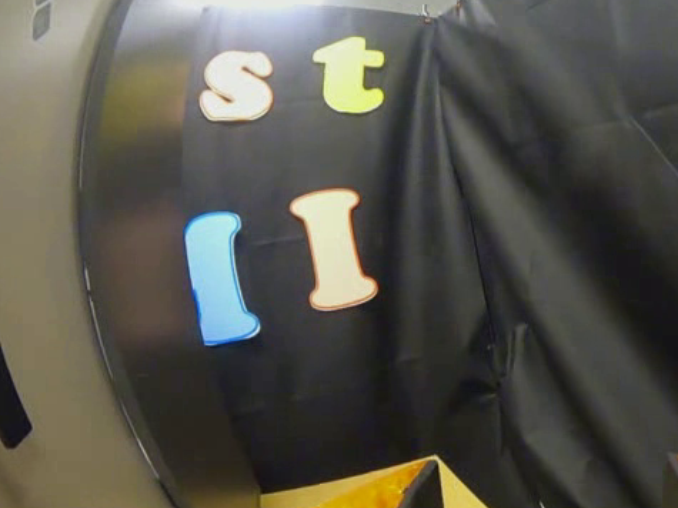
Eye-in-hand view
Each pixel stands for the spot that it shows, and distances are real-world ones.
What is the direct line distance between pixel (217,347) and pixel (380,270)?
42.6 cm
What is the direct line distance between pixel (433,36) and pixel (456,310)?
87.8 cm
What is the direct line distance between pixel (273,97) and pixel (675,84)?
86.8 cm
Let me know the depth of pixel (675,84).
47.2 cm
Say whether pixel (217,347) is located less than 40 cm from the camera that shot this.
no
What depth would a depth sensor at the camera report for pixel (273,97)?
105.5 cm
